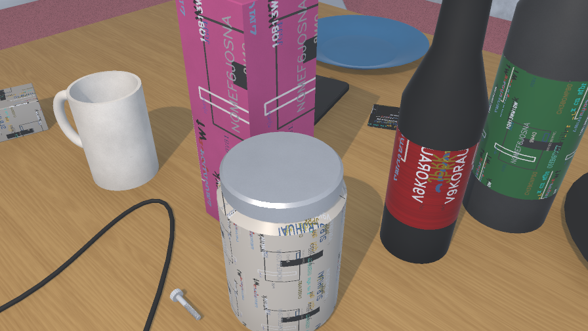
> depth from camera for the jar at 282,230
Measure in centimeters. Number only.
27.0
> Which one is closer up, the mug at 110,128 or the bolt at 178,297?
bolt
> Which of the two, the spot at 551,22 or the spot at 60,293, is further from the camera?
spot at 60,293
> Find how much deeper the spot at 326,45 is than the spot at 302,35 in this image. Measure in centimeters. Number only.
41.0
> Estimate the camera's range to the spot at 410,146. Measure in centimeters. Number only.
33.6
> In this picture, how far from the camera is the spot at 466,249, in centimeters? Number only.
40.7
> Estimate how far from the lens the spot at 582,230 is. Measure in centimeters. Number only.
40.0
